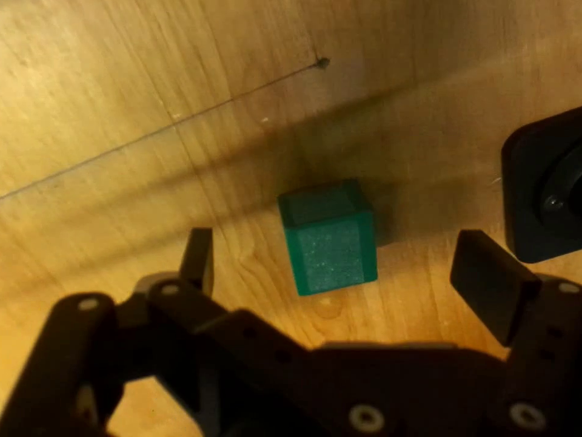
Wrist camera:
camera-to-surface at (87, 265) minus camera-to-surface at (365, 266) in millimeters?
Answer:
~41 mm
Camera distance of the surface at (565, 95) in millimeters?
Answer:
~223 mm
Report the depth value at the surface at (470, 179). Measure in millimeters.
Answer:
~241 mm
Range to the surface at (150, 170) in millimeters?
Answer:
~217 mm
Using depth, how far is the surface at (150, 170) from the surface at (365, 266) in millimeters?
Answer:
~113 mm
